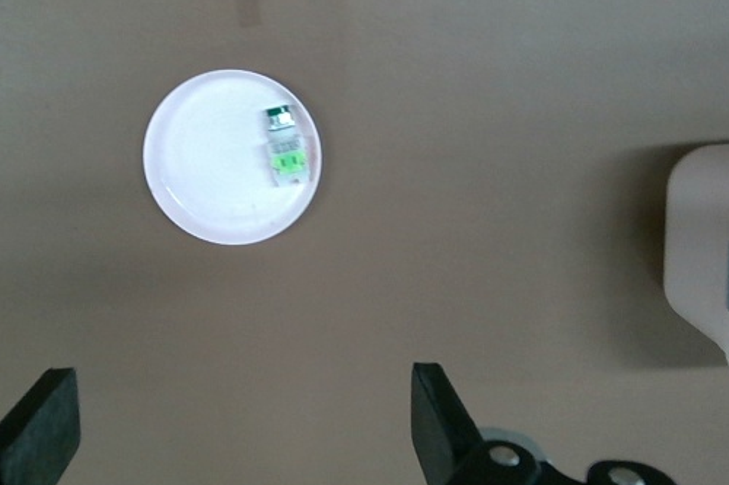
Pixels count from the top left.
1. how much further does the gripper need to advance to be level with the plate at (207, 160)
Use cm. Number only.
44.3
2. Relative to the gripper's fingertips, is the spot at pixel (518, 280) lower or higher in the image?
higher
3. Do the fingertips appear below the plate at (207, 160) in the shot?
yes
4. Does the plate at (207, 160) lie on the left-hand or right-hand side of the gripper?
left
